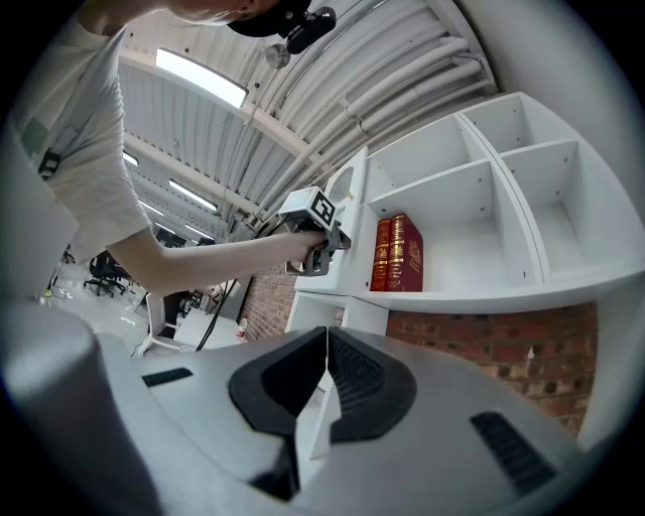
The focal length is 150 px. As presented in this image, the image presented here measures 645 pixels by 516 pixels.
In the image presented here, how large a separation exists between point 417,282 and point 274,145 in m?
2.223

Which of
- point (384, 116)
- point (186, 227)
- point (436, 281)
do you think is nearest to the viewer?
point (436, 281)

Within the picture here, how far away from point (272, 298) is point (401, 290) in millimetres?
1450

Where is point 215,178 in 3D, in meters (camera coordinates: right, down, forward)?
(-2.255, -1.547, 2.547)

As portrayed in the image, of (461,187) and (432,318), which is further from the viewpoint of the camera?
(432,318)

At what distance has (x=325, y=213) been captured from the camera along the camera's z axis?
0.270 meters

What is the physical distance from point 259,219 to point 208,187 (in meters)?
1.330

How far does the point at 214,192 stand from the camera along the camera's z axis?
2.659 m

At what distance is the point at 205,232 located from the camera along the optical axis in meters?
4.194

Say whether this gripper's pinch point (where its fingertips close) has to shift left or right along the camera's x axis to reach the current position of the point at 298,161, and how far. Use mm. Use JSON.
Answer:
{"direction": "left", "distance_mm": 271}

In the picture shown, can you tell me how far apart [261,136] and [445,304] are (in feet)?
7.808

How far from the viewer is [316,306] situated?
64.3cm

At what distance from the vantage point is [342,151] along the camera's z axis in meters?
1.274

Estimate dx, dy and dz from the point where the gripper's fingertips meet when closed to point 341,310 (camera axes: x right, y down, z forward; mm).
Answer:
(87, 231, 627)

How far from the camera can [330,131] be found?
1.084 meters

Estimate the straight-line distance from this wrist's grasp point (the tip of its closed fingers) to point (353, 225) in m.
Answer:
0.387

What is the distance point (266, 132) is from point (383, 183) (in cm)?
153.2

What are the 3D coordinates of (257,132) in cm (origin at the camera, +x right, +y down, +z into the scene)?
(-86.7, -156.2, 155.6)

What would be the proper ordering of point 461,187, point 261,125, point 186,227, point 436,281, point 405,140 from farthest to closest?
point 186,227 → point 261,125 → point 405,140 → point 436,281 → point 461,187

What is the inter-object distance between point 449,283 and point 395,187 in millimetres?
543

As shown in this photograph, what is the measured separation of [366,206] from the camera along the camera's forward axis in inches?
19.96

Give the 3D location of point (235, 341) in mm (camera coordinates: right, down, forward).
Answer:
(-785, 761, 1117)

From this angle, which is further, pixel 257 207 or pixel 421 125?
pixel 257 207

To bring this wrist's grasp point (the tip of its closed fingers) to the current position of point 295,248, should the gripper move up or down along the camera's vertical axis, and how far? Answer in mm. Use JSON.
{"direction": "up", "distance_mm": 64}

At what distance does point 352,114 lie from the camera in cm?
90.4

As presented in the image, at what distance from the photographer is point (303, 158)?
141.3 centimetres

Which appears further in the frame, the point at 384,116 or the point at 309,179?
the point at 309,179
